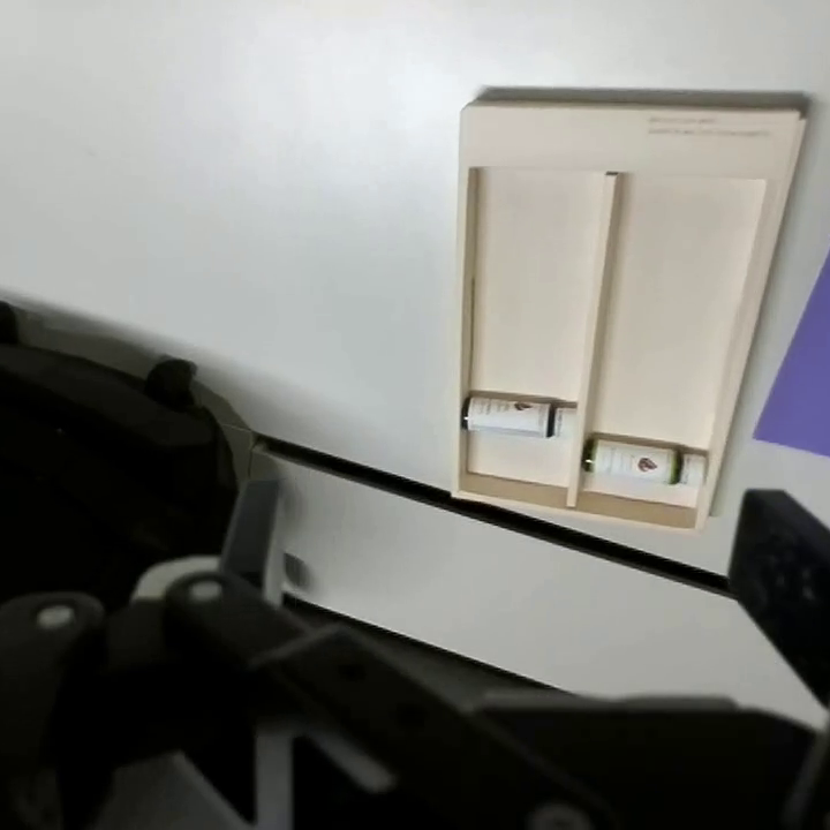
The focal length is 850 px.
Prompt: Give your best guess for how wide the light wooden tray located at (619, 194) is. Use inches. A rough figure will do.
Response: Looks like 7 inches.

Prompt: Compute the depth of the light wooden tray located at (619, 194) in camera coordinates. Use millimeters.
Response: About 515 millimeters.

